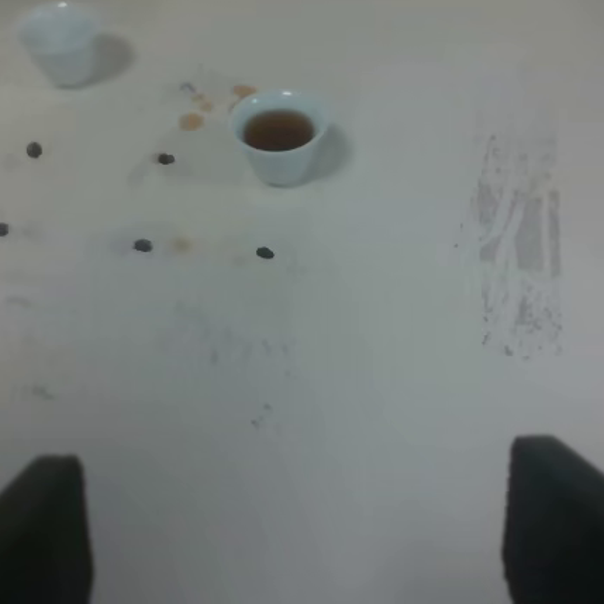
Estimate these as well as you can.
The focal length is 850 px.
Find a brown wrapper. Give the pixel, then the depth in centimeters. Not in view
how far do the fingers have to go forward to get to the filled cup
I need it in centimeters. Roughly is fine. 41
